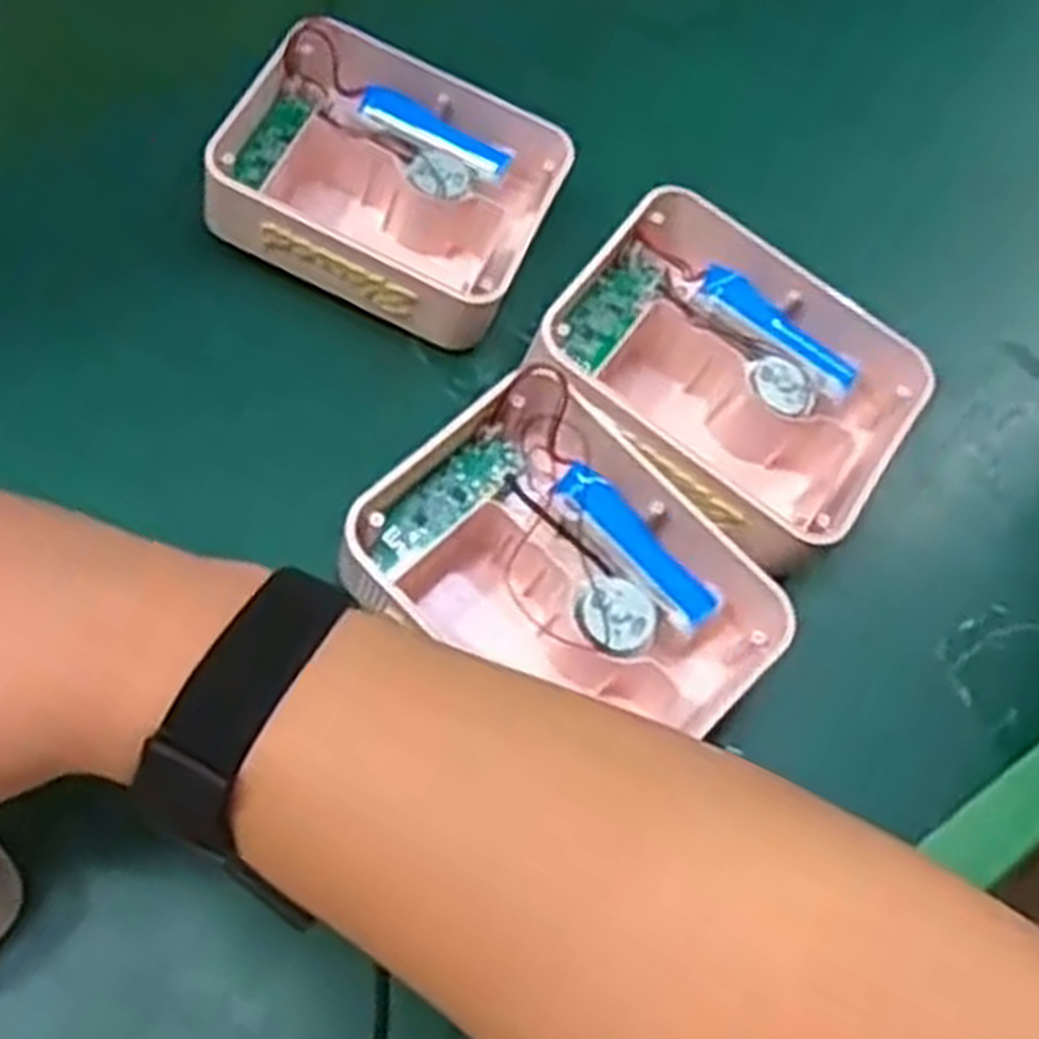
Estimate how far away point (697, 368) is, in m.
0.428
